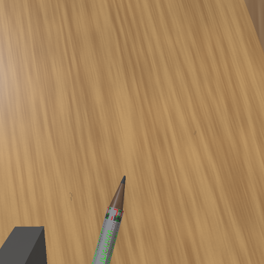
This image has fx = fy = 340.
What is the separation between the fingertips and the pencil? 42 mm
